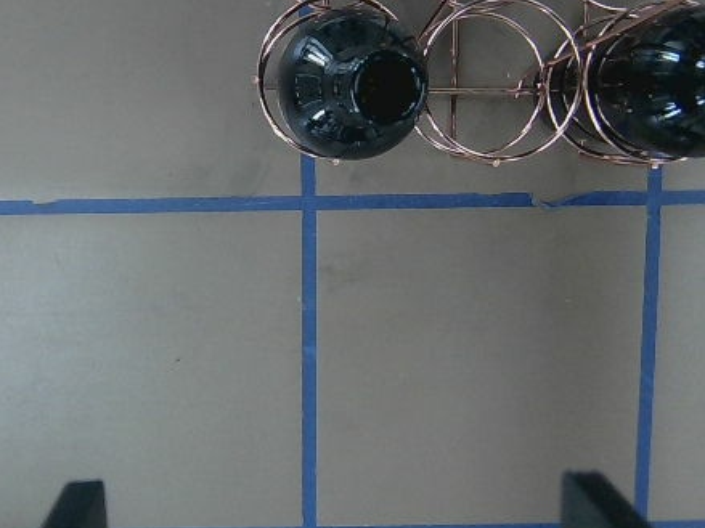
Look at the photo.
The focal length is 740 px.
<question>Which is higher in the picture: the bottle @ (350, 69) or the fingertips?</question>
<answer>The bottle @ (350, 69) is higher in the picture.</answer>
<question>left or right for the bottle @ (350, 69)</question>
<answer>Should be right.</answer>
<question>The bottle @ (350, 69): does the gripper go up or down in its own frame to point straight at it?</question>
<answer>The gripper should go up.</answer>
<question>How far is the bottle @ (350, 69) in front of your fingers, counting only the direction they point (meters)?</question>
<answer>0.104 meters in the pointing direction.</answer>
